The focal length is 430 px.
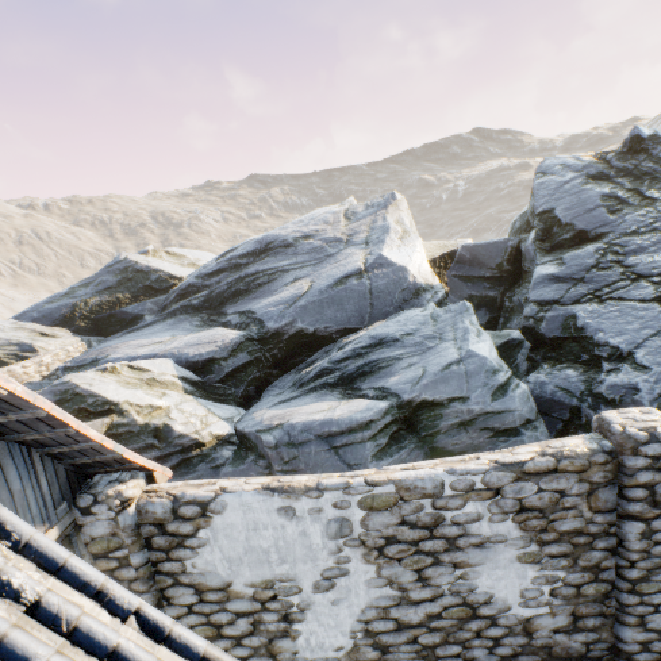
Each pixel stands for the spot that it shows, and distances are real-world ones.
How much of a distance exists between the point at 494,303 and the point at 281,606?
13503 millimetres

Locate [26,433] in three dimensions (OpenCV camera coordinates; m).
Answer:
(-2.96, 1.00, 4.10)

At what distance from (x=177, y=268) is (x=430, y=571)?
2290 centimetres

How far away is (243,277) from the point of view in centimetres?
1795

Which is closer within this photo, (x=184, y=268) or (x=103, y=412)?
(x=103, y=412)

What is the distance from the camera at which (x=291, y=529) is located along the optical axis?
506cm

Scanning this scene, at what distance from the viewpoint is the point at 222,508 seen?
5.02m

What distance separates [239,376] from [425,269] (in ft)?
23.9

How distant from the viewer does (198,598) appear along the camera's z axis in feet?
17.4

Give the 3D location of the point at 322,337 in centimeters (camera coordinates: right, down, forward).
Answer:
(-28, 24, 1369)

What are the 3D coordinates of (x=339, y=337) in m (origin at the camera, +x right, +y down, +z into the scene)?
(0.28, 0.24, 13.68)

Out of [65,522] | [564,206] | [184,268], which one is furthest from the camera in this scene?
[184,268]

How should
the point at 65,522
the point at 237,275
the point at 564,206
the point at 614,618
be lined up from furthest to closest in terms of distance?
1. the point at 237,275
2. the point at 564,206
3. the point at 614,618
4. the point at 65,522

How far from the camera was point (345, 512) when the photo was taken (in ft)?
16.4

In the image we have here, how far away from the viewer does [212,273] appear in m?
19.4

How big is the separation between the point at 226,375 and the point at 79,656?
11545 mm

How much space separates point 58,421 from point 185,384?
850 cm

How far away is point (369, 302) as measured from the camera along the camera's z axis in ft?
45.3

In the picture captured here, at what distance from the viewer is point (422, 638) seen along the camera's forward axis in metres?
5.32

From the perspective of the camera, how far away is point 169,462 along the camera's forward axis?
402 inches

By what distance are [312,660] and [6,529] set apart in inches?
201

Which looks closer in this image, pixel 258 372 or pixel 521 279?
pixel 258 372

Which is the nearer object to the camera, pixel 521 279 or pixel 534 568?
pixel 534 568
